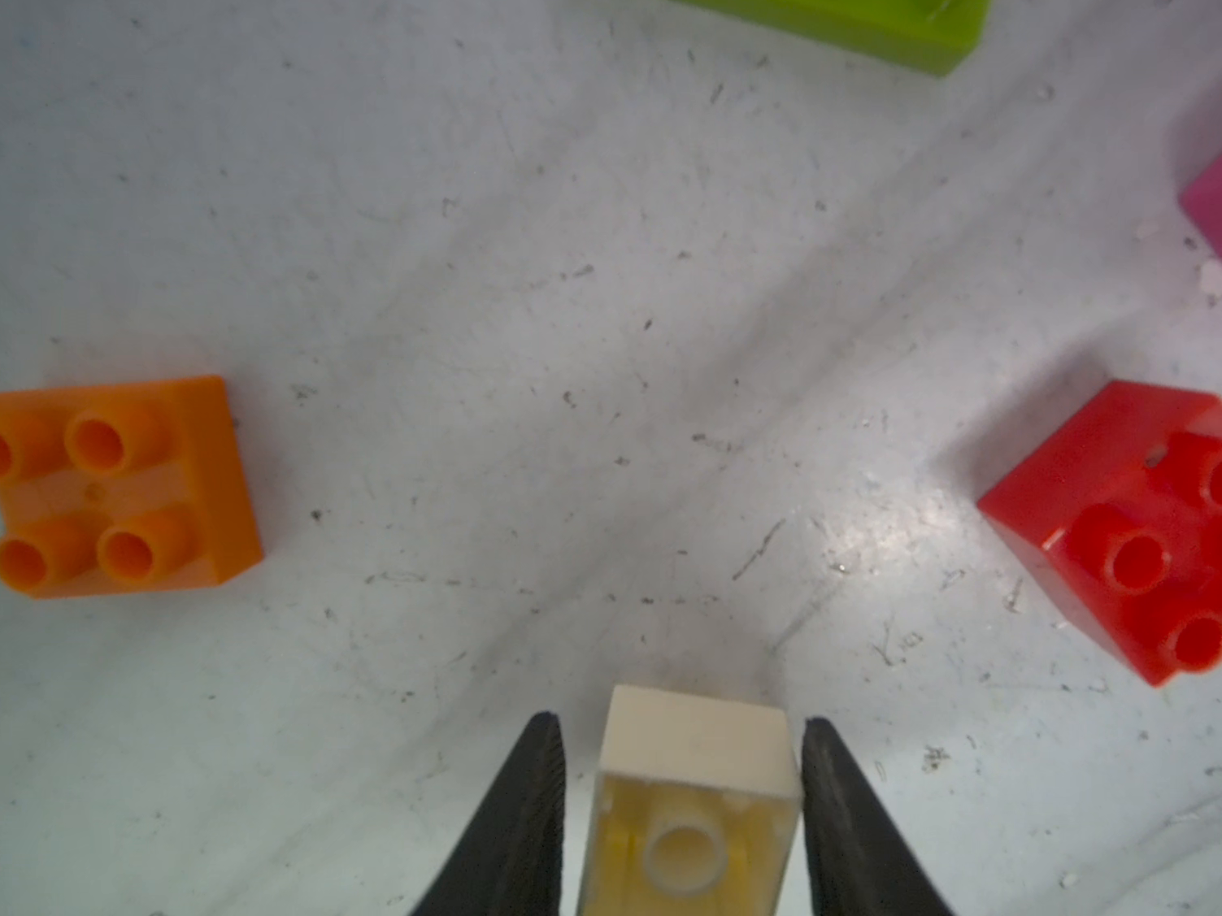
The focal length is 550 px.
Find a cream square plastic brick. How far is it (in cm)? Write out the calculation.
Pixel: (697, 799)
Edges: (594, 801), (794, 826)
Apparent size = √((794 - 594)² + (826 - 801)²) = 202 px
Physical size ≈ 3.0 cm
Distance = focal length · physical size / apparent size = 550 · 3.0 / 202 = 8.2 cm
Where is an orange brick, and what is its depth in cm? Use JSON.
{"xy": [112, 474], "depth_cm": 7.8}
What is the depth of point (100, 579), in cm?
8.5
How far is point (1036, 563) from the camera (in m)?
0.089
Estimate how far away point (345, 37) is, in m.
0.080
